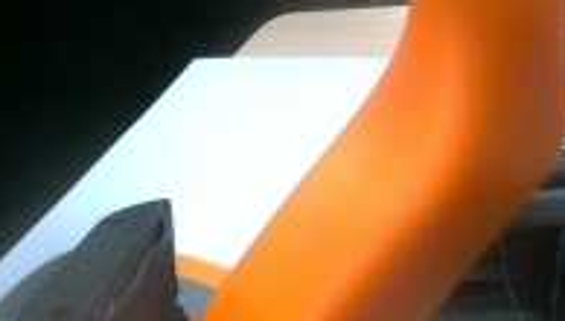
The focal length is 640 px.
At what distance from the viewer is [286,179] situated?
369mm

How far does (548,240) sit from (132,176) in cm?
38.4

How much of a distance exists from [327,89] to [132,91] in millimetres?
510

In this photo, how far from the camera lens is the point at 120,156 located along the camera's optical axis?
1.566 ft

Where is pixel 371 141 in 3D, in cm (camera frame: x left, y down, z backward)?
(-1.2, -0.2, -8.3)

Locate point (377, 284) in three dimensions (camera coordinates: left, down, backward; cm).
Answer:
(-1.2, 1.5, -7.7)

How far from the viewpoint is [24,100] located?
0.757m

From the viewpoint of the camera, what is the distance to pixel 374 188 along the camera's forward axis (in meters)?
0.080

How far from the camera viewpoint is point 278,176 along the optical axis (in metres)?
0.375

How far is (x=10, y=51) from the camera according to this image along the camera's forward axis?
0.742 meters

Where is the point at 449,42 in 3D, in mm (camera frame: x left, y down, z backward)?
(-20, -14, -75)

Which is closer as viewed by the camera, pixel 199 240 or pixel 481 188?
pixel 481 188

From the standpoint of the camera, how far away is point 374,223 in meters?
0.077

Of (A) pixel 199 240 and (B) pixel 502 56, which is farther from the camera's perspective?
(A) pixel 199 240

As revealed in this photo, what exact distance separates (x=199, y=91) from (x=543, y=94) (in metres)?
0.438

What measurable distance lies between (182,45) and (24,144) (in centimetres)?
28.6

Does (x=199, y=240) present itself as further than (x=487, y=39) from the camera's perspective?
Yes

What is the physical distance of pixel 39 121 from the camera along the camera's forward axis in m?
0.772

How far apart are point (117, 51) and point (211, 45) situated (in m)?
0.179

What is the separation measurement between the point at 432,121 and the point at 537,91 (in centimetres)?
1.3

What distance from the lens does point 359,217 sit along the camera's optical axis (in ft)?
0.258
